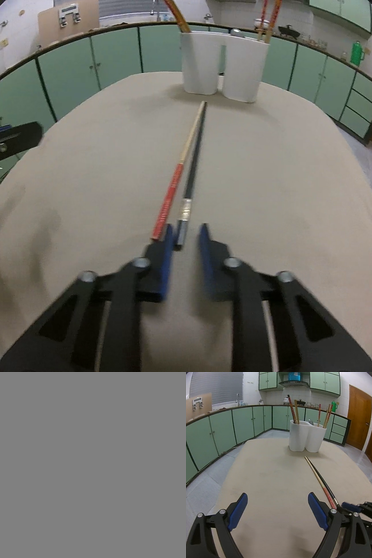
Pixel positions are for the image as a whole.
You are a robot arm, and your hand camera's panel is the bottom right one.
Between the holder seen at x=304, y=438 and the red chopstick seen at x=327, y=493, the one more in the foreground is the red chopstick.
As for the spot at x=241, y=471 and the spot at x=278, y=510, the farther away is the spot at x=241, y=471.
Measured from the camera, the spot at x=310, y=429 is 30.3 centimeters away.
From the lens, the spot at x=266, y=438 is about 47.6 centimeters away.
The distance separating the red chopstick seen at x=327, y=493 and the holder seen at x=304, y=438 is roughly 22.6 centimeters.
The spot at x=266, y=438 lies at a distance from the spot at x=278, y=510 of about 39.7 centimeters.
The spot at x=292, y=541 sits 11.4 centimeters from the camera.
